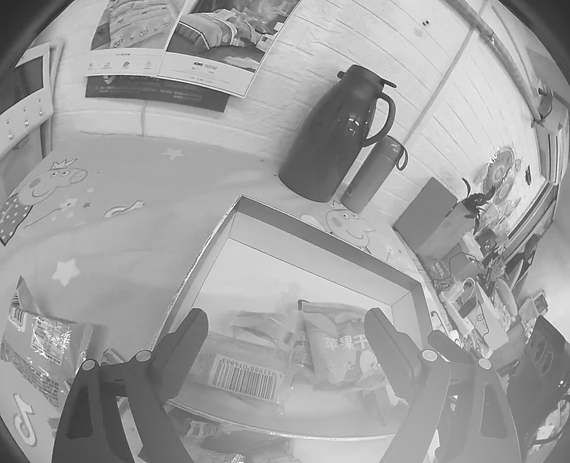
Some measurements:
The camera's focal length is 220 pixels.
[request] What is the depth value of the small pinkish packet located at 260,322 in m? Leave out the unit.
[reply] 0.174
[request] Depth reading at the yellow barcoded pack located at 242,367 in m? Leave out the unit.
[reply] 0.134
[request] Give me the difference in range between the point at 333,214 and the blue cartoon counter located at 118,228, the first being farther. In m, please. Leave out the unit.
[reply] 0.232
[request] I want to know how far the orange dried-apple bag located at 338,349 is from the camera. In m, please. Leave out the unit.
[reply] 0.170
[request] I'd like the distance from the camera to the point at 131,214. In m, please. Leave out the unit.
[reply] 0.233
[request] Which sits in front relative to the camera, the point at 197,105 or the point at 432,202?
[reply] point at 197,105
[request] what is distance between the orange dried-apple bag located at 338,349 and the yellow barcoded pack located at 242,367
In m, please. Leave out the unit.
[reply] 0.083
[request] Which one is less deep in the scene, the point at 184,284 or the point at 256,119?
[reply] point at 184,284
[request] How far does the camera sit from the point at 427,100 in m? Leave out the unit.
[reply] 0.404
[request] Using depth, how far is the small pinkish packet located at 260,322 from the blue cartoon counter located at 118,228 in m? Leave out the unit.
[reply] 0.208
